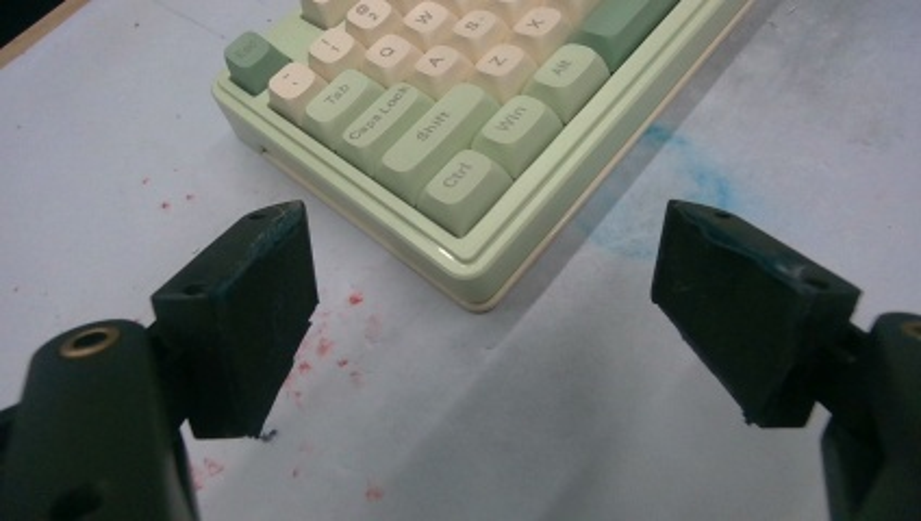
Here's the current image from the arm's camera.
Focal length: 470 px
1. How far is the keyboard at (448, 113) from me, looking through this camera? I need it in mm. Reply in plain English.
Roughly 140 millimetres.
2. How far is the Ctrl key at (465, 189) from me, looking through this camera? I need it in mm. Reply in plain English.
Roughly 126 millimetres.
3. To pick up the Ctrl key at (465, 189), how wide is it across? I need it in mm. Reply in plain English.
Somewhere near 22 millimetres.
